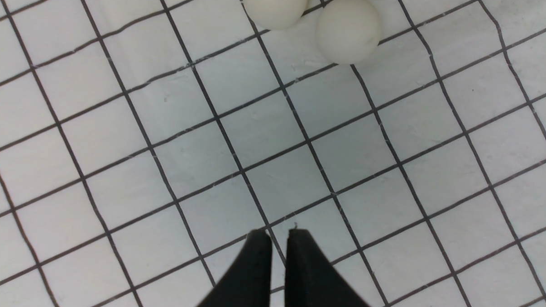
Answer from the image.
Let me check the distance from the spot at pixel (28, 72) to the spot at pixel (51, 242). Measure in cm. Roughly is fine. 11
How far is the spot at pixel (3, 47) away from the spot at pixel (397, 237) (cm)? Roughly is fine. 28
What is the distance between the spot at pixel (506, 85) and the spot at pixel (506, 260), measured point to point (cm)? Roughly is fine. 11
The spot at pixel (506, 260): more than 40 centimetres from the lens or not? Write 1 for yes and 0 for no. 0
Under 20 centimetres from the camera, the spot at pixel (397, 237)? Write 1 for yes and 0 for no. 0
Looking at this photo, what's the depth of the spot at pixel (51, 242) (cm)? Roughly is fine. 26
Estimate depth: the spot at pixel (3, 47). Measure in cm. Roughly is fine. 26
